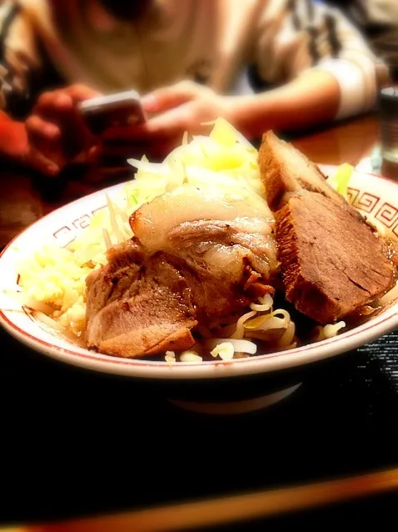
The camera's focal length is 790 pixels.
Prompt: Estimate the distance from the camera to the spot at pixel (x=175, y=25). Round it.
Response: 53 inches

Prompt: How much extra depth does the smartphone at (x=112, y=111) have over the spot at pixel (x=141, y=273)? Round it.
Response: 13 inches

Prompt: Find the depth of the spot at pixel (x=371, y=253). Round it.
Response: 24 inches

